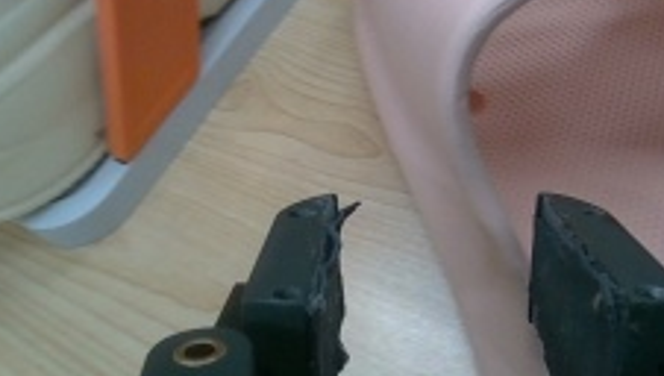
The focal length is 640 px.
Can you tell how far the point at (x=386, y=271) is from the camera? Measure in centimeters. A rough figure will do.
about 17 cm
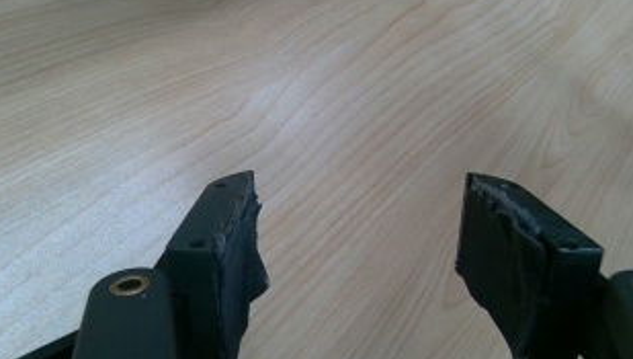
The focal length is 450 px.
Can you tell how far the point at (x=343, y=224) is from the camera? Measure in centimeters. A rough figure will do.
about 20 cm
